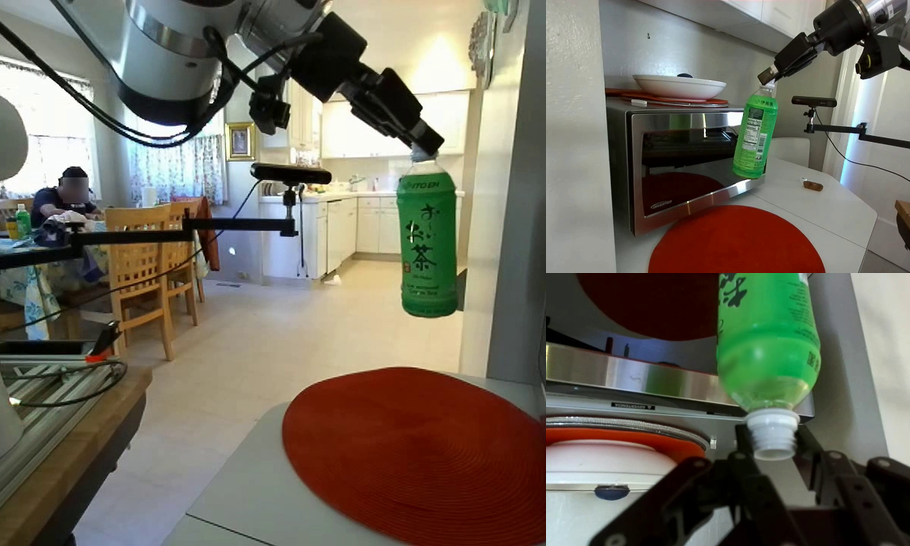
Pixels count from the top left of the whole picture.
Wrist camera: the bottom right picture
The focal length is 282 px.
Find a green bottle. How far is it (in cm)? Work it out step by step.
Position in the image: (769, 342)
Endpoints: (717, 367), (820, 367)
Size in pixels = 820 - 717 = 103 px
Physical size ≈ 6.1 cm
Distance from the camera = focal length * physical size / size in pixels = 282 * 6.1 / 103 = 16.7 cm
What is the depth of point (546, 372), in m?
0.28
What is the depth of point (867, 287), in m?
0.45
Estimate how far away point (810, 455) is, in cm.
14.0
